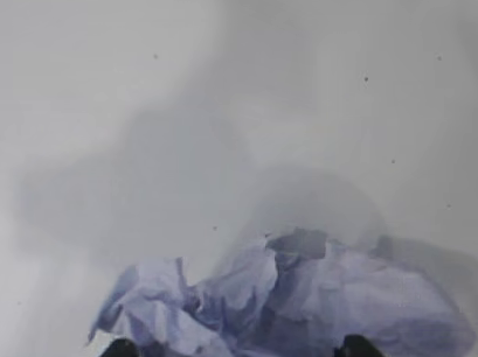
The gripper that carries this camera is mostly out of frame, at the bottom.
The distance between the lens and the waste paper @ [277, 356] is 11.3 cm.
The sideways correction needed to align the end effector with the waste paper @ [277, 356] is 0.8 cm right.
